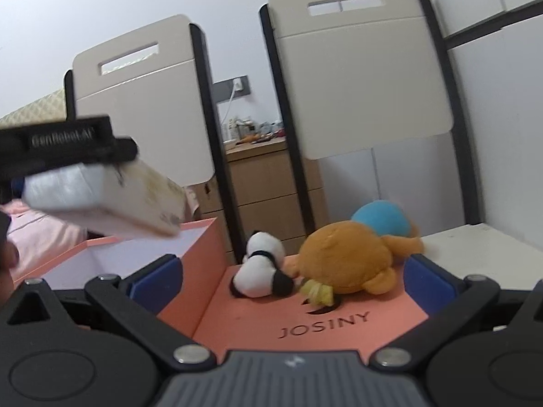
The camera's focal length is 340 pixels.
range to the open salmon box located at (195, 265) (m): 0.434
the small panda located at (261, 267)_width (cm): 7.1
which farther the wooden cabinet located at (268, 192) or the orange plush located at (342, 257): wooden cabinet
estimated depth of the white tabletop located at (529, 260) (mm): 395
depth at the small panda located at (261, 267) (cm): 42.3
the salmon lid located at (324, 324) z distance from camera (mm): 337
